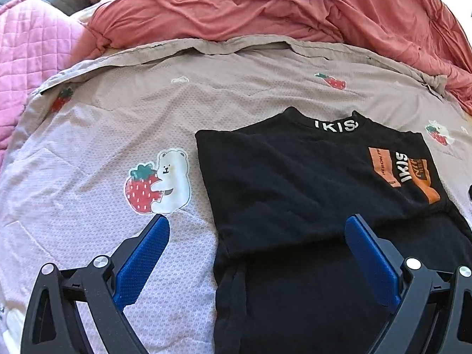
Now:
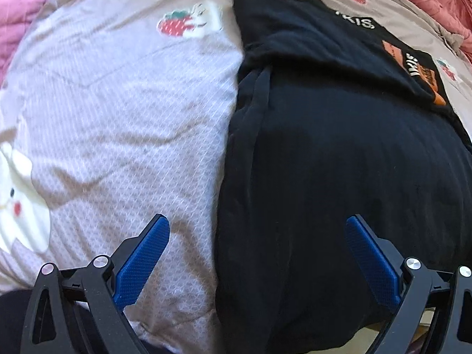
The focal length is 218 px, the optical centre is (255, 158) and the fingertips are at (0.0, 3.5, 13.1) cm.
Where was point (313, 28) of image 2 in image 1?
[288, 185]
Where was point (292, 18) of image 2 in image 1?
[264, 177]
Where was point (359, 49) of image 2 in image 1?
[343, 191]
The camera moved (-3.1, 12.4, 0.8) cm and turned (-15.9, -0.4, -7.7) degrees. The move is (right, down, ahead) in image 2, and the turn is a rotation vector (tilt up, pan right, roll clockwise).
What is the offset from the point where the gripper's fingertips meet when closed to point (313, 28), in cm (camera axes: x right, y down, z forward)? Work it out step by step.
Same point in image 1: (288, 185)
Lens distortion: too large to triangulate
Depth ~ 21.5 cm
Right of the camera ~ 6.8 cm
Down from the camera ~ -15.2 cm
From the fingertips = (right, down, depth) - fingertips = (6.8, -15.2, 21.5) - (0.0, 3.5, 13.1) = (6.8, -18.7, 8.4) cm
Is that point where the fingertips would close? no
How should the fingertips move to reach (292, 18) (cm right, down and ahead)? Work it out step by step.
Same point in image 1: (264, 177)
Lens distortion: too large to triangulate
Depth ~ 21.6 cm
Right of the camera ~ 4.4 cm
Down from the camera ~ -16.5 cm
From the fingertips = (right, down, depth) - fingertips = (4.4, -16.5, 21.6) - (0.0, 3.5, 13.1) = (4.4, -20.0, 8.5) cm
Is that point where the fingertips would close? no
